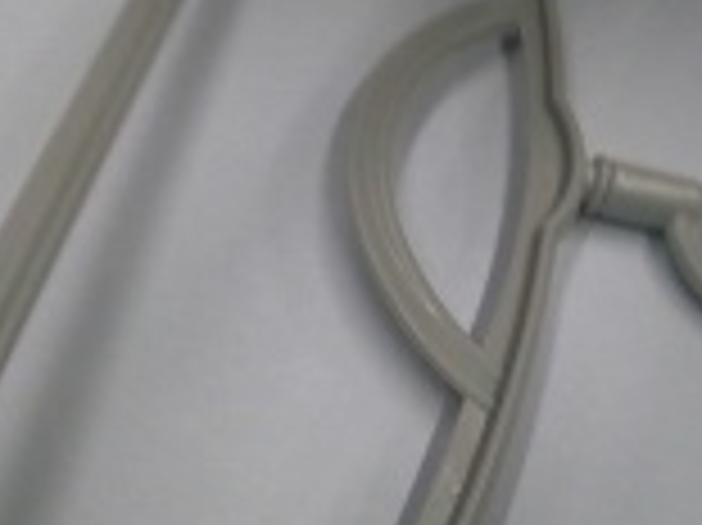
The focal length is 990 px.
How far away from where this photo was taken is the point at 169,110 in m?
0.232

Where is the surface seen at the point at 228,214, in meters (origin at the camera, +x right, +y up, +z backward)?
(-0.027, 0.010, -0.215)

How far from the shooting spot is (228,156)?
0.226 m

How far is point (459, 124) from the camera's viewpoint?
24.0 cm

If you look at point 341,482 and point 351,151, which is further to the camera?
point 351,151

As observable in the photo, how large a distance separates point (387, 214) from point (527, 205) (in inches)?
1.30

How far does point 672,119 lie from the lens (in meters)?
0.250

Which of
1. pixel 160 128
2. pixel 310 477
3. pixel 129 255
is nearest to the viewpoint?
pixel 310 477

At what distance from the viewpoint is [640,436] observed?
0.193m

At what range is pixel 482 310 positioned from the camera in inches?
8.19

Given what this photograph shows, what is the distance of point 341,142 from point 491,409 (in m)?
0.076

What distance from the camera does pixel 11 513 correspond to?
6.69 inches

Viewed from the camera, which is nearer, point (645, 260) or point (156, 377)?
point (156, 377)

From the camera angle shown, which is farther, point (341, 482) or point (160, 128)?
point (160, 128)

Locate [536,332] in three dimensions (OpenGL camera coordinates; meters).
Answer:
(0.039, -0.014, -0.204)

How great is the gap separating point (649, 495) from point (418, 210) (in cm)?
7.9

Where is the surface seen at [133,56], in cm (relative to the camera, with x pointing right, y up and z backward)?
(-5.3, 5.1, -24.2)

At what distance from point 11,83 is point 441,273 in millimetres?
111

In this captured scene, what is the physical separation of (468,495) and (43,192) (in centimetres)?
11.0

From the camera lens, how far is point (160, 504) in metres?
0.174

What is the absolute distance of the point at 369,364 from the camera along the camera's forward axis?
0.196 m

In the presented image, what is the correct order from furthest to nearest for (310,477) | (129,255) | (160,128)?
(160,128)
(129,255)
(310,477)

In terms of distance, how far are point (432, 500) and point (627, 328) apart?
0.060m
